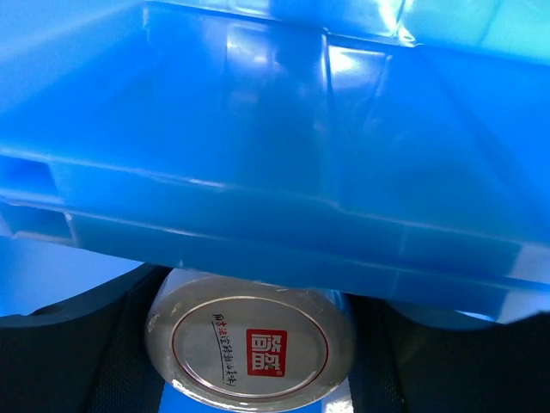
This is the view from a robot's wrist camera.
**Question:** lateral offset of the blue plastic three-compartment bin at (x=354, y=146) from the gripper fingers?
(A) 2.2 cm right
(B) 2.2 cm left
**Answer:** (A)

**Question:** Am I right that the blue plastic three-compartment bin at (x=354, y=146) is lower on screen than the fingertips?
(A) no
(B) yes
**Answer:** (A)

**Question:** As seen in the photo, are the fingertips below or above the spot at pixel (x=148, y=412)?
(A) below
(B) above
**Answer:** (B)

